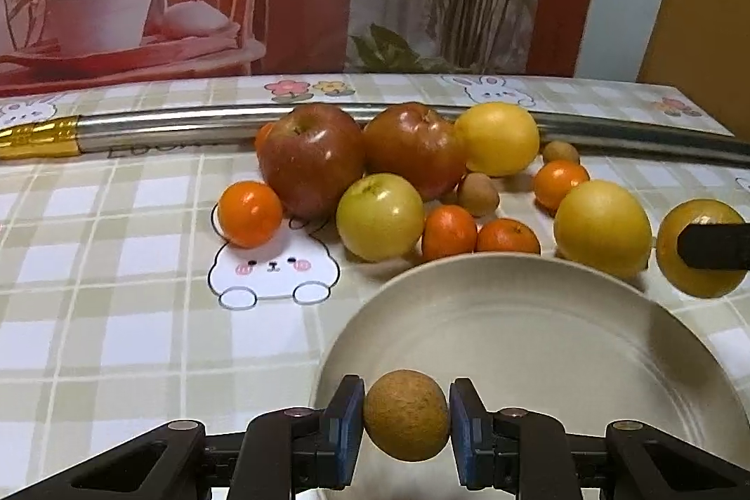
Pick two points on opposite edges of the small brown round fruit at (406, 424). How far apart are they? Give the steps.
Real size ≈ 2.6 cm
Opposite edges: (406, 369), (406, 462)
Apparent size = 462 - 369 = 93 px
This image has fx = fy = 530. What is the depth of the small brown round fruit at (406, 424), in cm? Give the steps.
Distance from the camera = focal length × real size / apparent size = 530 × 2.6 / 93 = 14.8 cm
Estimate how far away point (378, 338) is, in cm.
22.8
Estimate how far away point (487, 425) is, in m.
0.11
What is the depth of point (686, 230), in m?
0.21
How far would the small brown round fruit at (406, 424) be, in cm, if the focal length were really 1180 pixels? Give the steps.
Distance from the camera = focal length × real size / apparent size = 1180 × 2.6 / 93 = 33.0 cm
